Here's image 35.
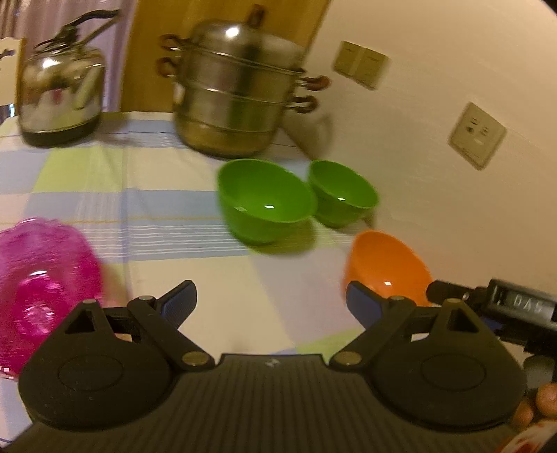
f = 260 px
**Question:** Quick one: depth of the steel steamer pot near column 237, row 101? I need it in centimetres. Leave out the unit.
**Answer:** 44.7

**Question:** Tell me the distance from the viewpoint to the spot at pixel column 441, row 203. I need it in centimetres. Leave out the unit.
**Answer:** 39.1

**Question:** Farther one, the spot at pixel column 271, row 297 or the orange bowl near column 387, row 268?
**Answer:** orange bowl near column 387, row 268

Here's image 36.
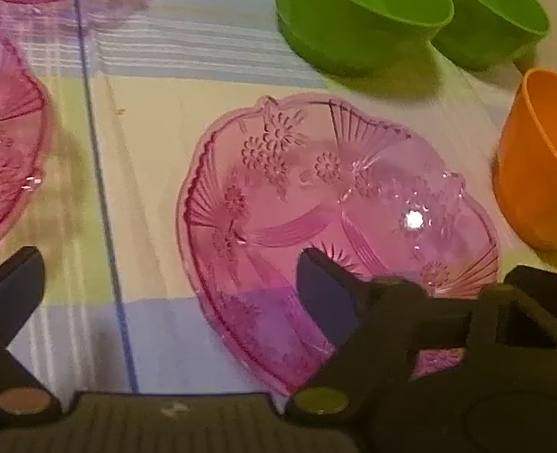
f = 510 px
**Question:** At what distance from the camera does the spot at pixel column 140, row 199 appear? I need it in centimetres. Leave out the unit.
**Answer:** 25.4

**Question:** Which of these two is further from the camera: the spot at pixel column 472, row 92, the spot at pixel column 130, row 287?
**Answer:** spot at pixel column 472, row 92

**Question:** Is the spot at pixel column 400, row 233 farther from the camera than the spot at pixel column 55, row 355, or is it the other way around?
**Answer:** spot at pixel column 400, row 233

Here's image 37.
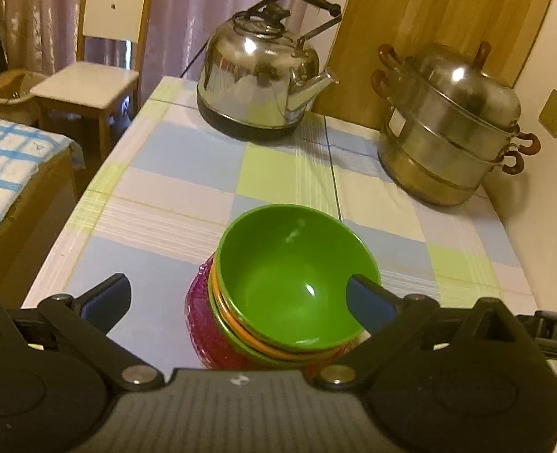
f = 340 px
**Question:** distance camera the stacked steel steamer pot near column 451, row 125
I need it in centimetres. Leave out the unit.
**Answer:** 52.7

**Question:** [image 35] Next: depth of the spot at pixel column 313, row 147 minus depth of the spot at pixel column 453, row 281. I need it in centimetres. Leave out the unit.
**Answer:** 31.4

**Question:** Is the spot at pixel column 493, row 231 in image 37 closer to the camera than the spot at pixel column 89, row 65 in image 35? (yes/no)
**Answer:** No

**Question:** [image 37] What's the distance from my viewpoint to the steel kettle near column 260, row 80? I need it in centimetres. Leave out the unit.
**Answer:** 54.3

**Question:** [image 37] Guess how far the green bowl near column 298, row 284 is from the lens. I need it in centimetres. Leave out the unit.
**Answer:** 35.0

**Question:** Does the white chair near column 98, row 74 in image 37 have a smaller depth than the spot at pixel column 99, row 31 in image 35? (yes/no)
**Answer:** No

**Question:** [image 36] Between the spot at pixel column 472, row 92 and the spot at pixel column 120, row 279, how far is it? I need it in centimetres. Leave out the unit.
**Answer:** 36.4

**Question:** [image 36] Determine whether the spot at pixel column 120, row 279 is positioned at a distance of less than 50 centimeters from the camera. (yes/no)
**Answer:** Yes

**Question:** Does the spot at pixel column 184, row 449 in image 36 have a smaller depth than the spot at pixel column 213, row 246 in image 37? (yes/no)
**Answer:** Yes

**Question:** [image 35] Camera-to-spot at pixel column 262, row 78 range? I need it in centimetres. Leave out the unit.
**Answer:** 43.0

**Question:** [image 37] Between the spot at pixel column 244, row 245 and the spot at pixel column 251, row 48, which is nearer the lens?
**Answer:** spot at pixel column 244, row 245

